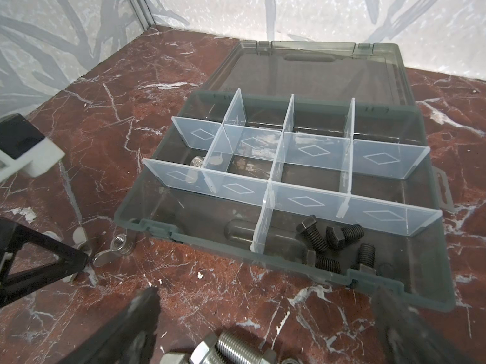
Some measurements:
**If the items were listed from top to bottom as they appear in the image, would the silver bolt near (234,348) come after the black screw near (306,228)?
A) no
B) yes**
B

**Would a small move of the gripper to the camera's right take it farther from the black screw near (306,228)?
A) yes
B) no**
B

